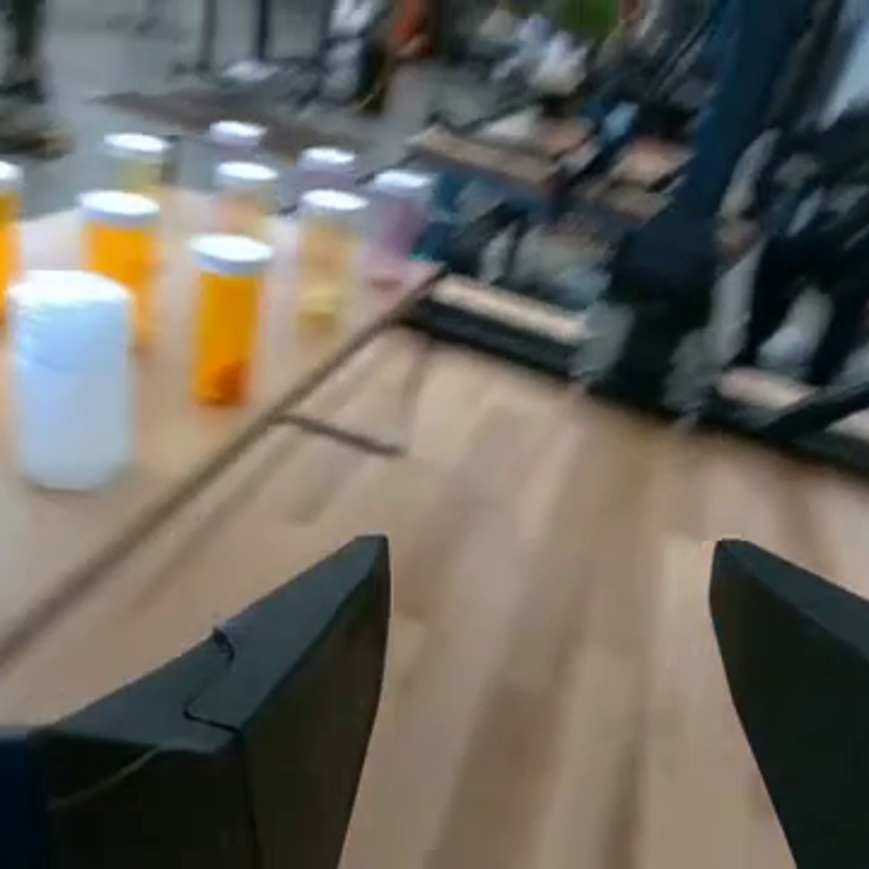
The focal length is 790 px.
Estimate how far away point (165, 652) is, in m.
0.38
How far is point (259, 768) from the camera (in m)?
0.06
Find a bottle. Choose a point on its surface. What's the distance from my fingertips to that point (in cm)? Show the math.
Where the fingertips would meet: pixel (567, 578), depth ≈ 11.0 cm
Bottle: pixel (73, 377), depth ≈ 22.3 cm
Forward = object depth - fingertip depth = 22.3 - 11.0 = 11.3 cm
Right of the fingertips ≈ -13.1 cm
Down from the fingertips ≈ -3.7 cm
Straight-line distance = sqrt(forward^2 + right^2 + down^2) = sqrt(11.3^2 + (-13.1)^2 + (-3.7)^2) = 17.7 cm
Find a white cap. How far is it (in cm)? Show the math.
Pixel: (230, 254)
Edge pixels: (194, 254), (271, 254)
Apparent span = 271 - 194 = 77 px
True span ≈ 2.6 cm
Distance from the camera = focal length * true span / apparent span = 790 * 2.6 / 77 = 26.7 cm
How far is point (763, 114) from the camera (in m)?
0.63
